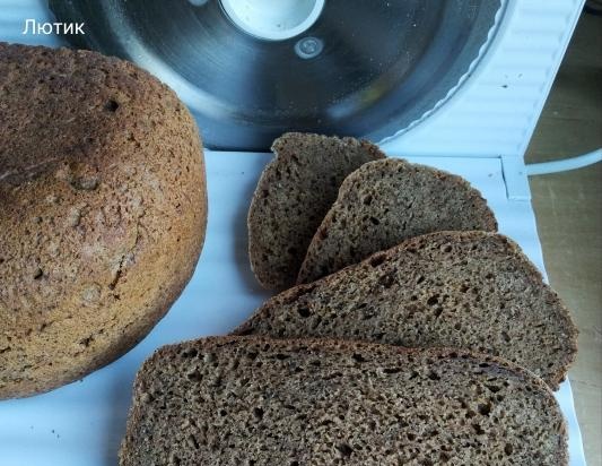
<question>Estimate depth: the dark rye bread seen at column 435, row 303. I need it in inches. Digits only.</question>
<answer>17.5</answer>
